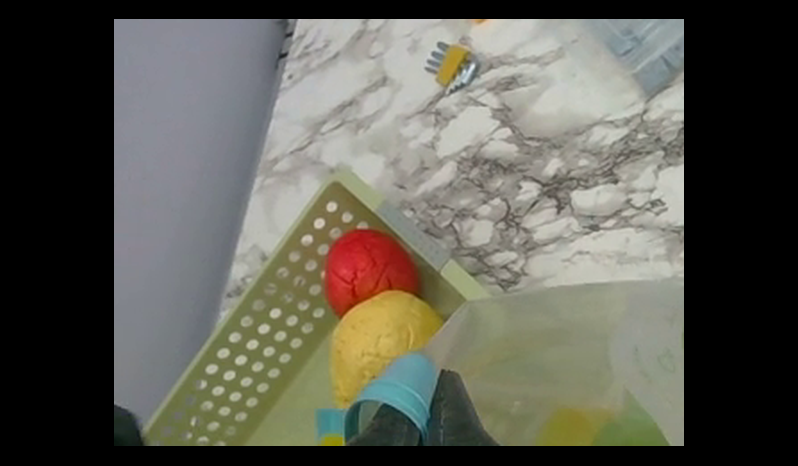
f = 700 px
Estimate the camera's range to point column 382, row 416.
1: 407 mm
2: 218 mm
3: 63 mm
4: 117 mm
4

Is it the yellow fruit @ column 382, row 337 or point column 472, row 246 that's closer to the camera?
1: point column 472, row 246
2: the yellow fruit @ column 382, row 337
2

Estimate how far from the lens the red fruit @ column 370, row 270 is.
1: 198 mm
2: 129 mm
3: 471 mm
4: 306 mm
3

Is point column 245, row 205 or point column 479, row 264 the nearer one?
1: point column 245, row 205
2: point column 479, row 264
2

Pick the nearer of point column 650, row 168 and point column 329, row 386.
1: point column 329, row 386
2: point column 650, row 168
2

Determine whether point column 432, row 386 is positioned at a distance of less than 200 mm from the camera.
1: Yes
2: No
1

